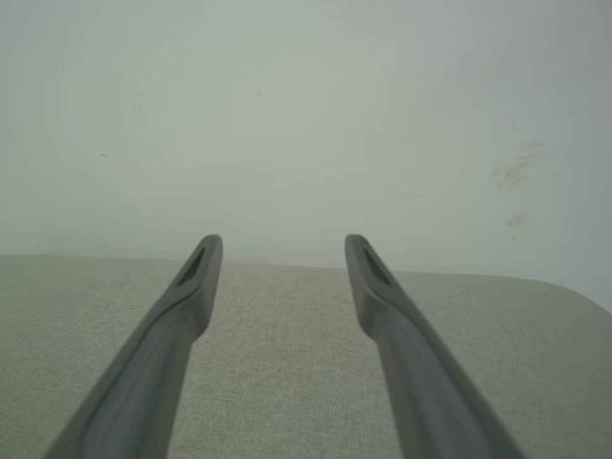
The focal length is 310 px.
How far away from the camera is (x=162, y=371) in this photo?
64 millimetres

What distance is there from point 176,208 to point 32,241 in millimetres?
455

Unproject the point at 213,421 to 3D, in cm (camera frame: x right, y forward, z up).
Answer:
(-7.3, 24.0, -15.3)

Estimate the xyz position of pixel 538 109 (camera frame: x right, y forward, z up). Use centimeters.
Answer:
(39.8, 54.8, 20.6)

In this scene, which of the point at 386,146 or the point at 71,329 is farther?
the point at 386,146

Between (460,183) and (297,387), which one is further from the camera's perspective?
(460,183)

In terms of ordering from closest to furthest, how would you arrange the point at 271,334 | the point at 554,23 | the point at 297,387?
the point at 297,387
the point at 271,334
the point at 554,23

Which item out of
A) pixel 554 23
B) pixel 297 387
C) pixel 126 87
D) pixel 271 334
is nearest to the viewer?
pixel 297 387

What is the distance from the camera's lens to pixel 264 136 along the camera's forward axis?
1.994 ft

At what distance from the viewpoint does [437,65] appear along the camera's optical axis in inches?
21.24

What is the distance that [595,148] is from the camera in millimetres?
562

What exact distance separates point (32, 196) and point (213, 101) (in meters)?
0.546

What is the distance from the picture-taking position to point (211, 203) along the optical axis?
0.670 meters

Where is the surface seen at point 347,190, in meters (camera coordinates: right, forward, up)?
(0.081, 0.632, 0.078)

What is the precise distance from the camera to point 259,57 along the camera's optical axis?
558 mm

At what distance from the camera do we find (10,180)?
2.304 ft

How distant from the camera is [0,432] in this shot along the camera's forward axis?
0.723 ft

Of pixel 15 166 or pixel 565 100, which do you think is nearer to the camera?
pixel 565 100

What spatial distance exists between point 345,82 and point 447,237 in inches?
14.27

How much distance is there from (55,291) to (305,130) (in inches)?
19.31

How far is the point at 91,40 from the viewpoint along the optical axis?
1.872 ft

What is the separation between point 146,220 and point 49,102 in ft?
1.085

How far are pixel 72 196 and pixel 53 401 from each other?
614mm
